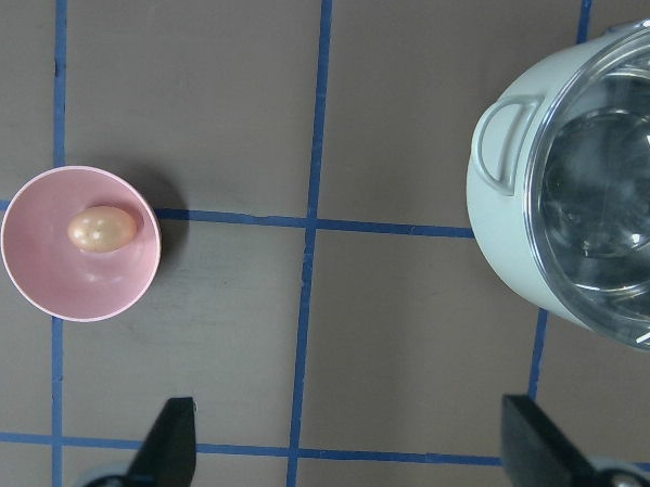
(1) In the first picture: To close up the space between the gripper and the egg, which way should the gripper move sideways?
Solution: left
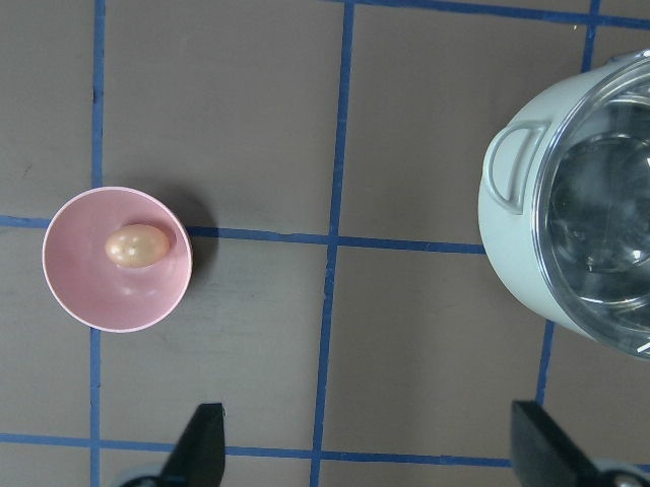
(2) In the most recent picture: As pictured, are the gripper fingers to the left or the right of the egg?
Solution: right
